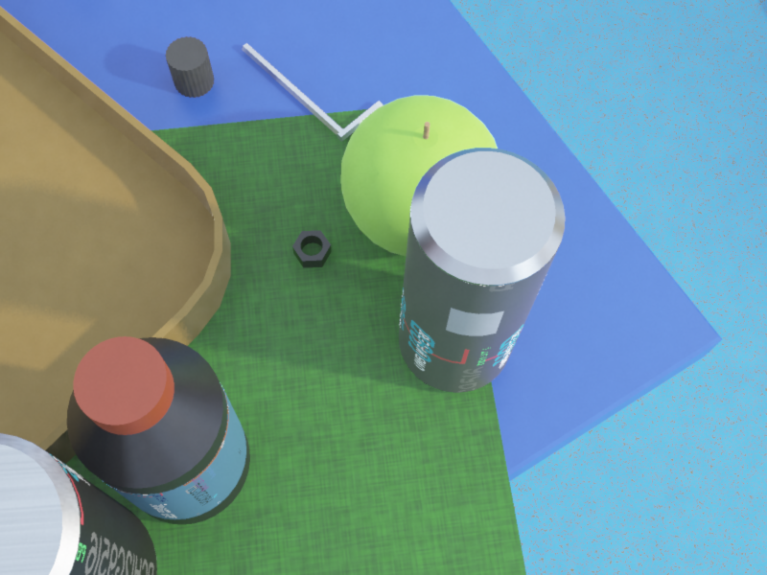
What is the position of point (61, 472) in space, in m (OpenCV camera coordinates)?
(-0.101, 0.058, 0.288)

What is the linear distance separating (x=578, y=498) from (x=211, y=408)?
1.042 m

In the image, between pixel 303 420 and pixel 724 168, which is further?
pixel 724 168

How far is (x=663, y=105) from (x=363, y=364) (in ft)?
4.126

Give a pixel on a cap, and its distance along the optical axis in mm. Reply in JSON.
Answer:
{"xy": [190, 66], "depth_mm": 464}

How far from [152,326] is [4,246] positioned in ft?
0.283

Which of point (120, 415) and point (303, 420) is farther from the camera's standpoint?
point (303, 420)

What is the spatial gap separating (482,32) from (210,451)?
1.380 meters

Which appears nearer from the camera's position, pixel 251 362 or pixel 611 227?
pixel 251 362

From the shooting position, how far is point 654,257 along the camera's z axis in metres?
0.453

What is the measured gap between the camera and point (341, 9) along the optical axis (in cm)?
50.9

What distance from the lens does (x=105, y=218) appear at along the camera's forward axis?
452 mm

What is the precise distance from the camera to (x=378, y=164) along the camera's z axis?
0.398 metres

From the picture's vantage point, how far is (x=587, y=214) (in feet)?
1.515

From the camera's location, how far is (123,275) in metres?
0.441

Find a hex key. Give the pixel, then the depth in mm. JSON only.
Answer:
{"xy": [306, 100], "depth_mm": 480}

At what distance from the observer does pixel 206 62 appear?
18.45 inches

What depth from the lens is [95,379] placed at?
0.977 ft

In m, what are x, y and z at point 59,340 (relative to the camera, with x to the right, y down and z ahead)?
(-0.151, 0.025, 0.427)
